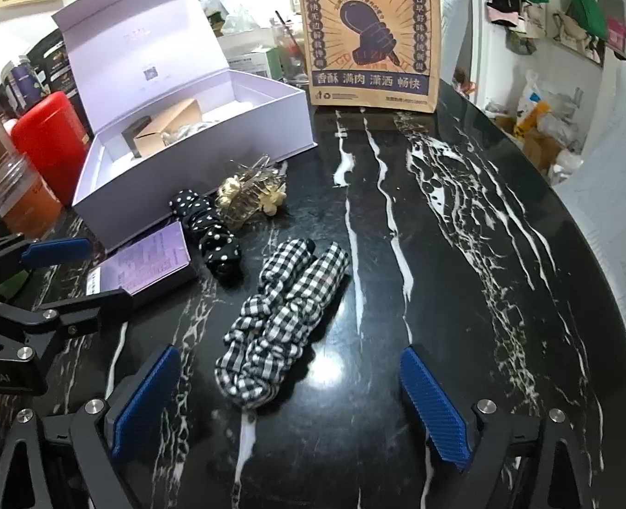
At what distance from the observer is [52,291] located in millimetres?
189

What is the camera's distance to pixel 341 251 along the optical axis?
0.155 m

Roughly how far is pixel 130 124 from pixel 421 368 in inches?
17.22

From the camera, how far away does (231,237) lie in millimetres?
165

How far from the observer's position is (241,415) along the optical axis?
120 millimetres

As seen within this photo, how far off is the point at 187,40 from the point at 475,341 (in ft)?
1.604

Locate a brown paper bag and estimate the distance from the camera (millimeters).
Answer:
(370, 31), 236 millimeters

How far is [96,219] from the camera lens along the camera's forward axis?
18.3 cm

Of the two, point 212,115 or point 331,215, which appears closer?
point 331,215

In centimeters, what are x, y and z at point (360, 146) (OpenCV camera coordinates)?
(4.6, -10.3, 25.6)

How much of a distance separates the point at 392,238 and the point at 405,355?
0.293 feet

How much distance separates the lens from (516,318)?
13.2cm

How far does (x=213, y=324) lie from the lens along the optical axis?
155 millimetres

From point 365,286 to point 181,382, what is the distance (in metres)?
0.117

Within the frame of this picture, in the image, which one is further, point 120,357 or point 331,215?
point 331,215

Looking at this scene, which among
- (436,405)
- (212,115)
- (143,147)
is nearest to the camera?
(436,405)

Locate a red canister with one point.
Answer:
(51, 138)

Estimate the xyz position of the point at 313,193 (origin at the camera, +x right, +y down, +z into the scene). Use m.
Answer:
(0.001, -0.047, 0.217)

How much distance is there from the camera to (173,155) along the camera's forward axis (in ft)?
0.637

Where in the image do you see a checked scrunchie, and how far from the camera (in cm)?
[287, 322], 12.1 cm
